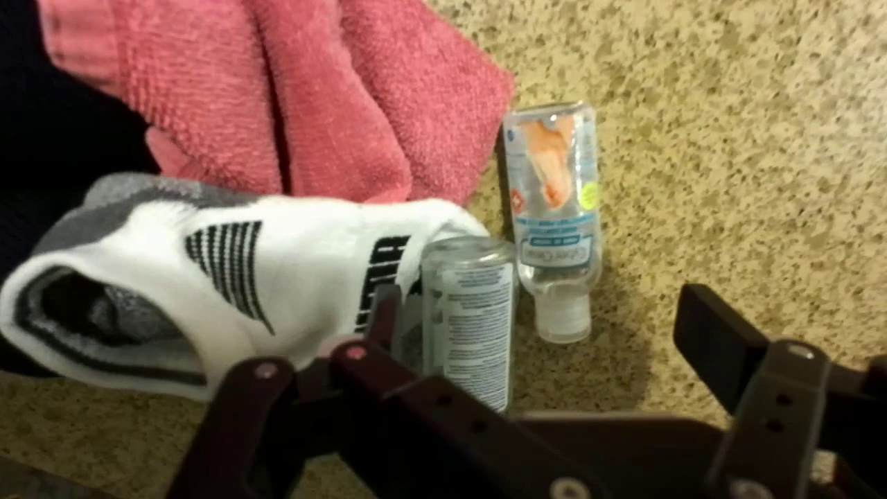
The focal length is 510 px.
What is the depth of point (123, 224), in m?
0.134
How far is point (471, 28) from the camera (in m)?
0.202
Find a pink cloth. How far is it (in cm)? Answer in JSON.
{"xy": [309, 98], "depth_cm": 16.5}
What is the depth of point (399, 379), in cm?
10.1
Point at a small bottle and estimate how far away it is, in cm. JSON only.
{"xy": [469, 269], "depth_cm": 18.3}
